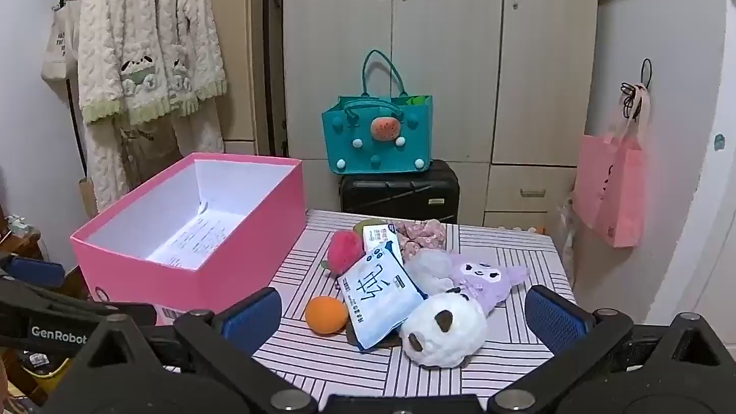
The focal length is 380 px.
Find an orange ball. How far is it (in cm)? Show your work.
Pixel: (326, 314)
Edges: (304, 315), (348, 315)
Size in the image = 348 - 304 = 44 px
Real size ≈ 4.5 cm
Distance = focal length * real size / size in the image = 380 * 4.5 / 44 = 38.9 cm
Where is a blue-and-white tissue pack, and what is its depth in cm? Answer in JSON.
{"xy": [377, 289], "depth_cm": 38.3}
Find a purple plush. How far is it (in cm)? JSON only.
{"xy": [485, 282], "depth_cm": 40.8}
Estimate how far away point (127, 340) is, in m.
0.070
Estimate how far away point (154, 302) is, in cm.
30.7
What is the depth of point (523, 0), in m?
1.022
